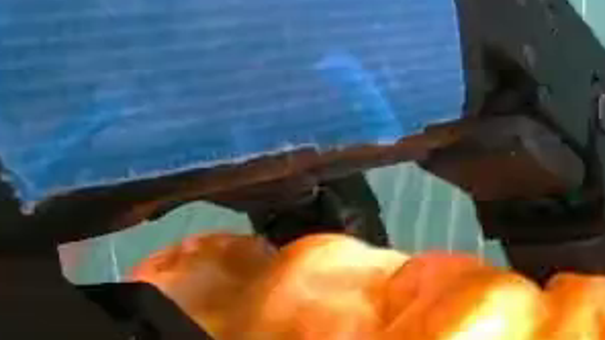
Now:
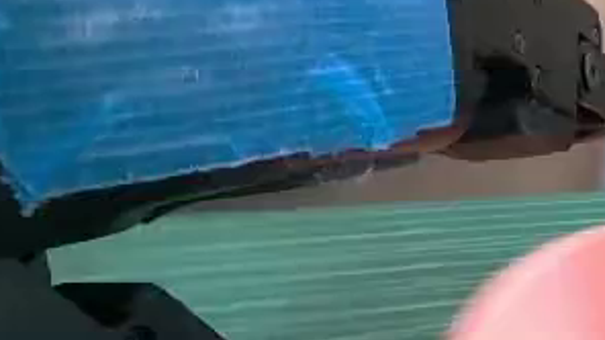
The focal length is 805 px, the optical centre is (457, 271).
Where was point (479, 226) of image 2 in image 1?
out of view
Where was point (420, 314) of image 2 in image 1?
out of view
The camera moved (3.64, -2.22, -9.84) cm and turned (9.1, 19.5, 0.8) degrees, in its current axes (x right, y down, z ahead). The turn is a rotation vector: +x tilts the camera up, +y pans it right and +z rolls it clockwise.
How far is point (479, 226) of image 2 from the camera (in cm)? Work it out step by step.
In image 1: out of view, so can't triangulate
Depth by eye ~ 44.6 cm
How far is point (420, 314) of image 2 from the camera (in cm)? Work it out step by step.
In image 1: out of view, so can't triangulate
Depth by eye ~ 38.7 cm
